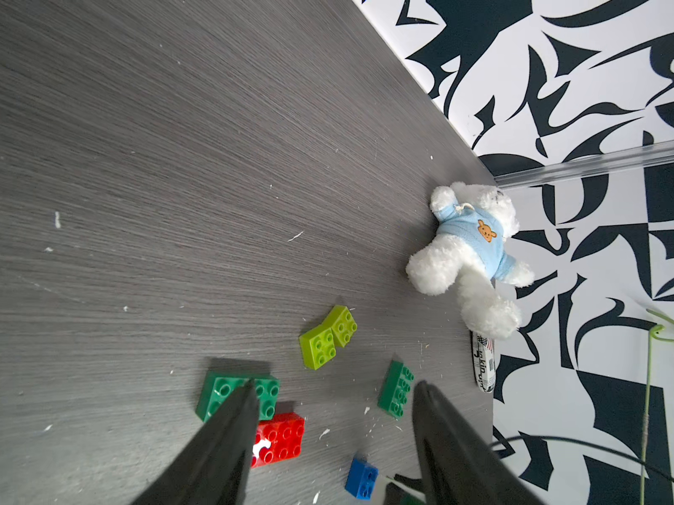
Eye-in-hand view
<question>If the image were displayed upside down on a monitor, which of the orange bear-face badge or the lime square brick at pixel (318, 349) would a viewer see further up the screen?</question>
<answer>the lime square brick</answer>
<question>The gripper is over the lime square brick at pixel (318, 349) and must go to the teddy bear. Which way across the image should it move, right or left?</question>
<answer>right</answer>
<question>To drag the orange bear-face badge away from the lime square brick at pixel (318, 349), should I pull it leftward in the picture?</question>
<answer>no</answer>
<question>If someone viewed this photo upside down, would the teddy bear look higher than the lime square brick at pixel (318, 349) to them?</question>
<answer>no</answer>
<question>Would cropping away the right half of this picture keep the teddy bear in view?</question>
<answer>no</answer>
